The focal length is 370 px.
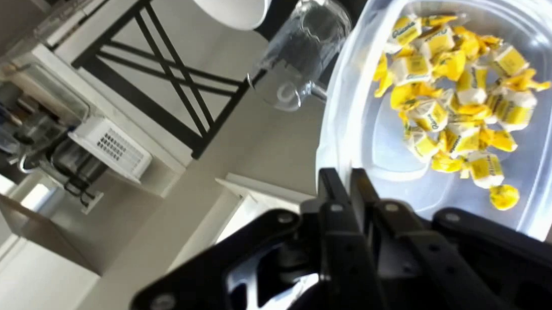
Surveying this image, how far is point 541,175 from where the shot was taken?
8.49 inches

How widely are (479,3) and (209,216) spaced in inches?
46.97

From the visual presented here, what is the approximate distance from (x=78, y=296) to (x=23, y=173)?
65.56 inches

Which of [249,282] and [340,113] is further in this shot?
[340,113]

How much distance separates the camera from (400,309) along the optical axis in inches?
3.31

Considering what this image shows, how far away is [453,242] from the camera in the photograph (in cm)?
11.5

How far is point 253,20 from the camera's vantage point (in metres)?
0.545

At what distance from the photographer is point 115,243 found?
58.81 inches

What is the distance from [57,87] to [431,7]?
4.301ft

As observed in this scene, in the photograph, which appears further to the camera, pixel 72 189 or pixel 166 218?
pixel 72 189

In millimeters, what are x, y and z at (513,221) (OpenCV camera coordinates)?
(144, 40, 222)

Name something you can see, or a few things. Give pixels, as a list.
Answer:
- clear bowl (389, 141)

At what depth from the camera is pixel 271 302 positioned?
0.118 meters

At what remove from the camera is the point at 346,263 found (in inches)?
3.58

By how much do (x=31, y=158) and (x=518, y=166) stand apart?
2.055m

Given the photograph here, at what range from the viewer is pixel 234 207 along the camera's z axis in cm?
125.8

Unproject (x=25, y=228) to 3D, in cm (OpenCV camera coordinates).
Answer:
(-95.9, 28.2, 142.1)

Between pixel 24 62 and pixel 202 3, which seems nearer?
pixel 202 3
